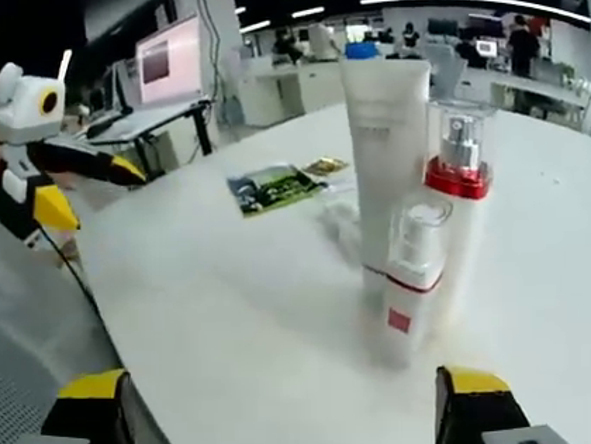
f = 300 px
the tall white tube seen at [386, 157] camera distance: 0.181 m
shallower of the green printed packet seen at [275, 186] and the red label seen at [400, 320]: the red label
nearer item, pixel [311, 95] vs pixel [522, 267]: pixel [522, 267]
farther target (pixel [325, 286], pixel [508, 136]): pixel [508, 136]
